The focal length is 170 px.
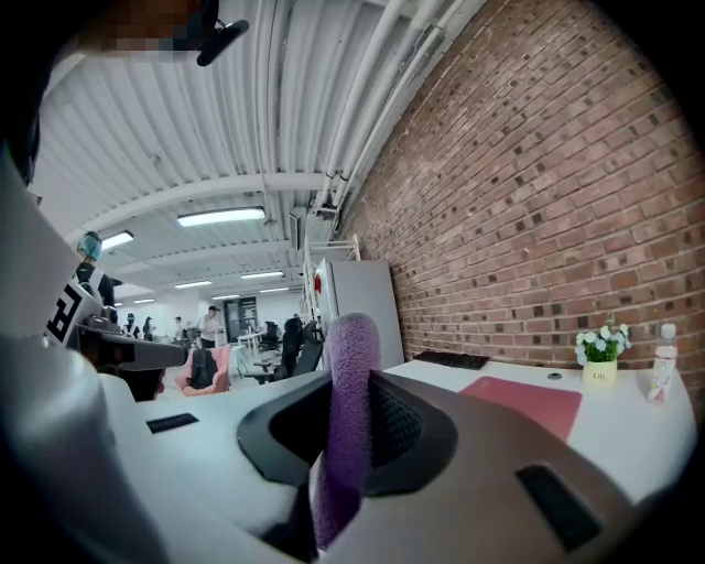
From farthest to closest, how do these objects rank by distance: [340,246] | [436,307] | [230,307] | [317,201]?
[230,307]
[317,201]
[340,246]
[436,307]

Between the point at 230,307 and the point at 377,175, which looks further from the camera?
the point at 230,307

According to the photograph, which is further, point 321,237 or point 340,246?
point 321,237

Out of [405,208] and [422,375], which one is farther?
[405,208]

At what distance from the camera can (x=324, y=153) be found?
1629 millimetres

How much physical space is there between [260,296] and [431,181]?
415.4 centimetres

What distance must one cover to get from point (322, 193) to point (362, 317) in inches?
82.30

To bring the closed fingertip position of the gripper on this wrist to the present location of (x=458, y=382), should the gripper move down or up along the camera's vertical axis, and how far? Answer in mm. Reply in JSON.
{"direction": "down", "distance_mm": 343}

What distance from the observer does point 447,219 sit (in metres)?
0.846

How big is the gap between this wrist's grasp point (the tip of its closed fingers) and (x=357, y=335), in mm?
27

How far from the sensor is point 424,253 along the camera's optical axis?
1.068 m

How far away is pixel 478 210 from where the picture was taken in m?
0.661

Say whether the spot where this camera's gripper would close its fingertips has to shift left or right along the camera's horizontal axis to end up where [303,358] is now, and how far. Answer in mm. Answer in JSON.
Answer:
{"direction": "left", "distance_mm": 413}

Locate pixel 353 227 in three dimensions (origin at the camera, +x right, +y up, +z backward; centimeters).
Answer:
(-0.1, 83.8, -222.3)

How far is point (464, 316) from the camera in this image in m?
0.823

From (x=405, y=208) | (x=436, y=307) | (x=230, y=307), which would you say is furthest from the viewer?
(x=230, y=307)

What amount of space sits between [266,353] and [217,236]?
2.869 meters

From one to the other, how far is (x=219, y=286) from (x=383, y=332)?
4.536 m

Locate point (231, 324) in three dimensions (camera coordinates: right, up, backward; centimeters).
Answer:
(-306.1, -91.8, -362.0)

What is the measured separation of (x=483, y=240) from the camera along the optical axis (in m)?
0.670

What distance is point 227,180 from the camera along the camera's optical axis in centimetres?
151.5

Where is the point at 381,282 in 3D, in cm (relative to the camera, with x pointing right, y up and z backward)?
(23.1, 4.4, -133.0)

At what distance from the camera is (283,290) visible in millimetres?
4025

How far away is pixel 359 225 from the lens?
200.1 centimetres

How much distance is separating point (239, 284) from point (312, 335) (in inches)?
138.71

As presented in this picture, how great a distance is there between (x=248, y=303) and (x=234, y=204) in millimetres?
2584

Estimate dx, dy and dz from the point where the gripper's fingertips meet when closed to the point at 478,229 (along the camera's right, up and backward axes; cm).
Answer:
(62.5, 34.1, -57.6)
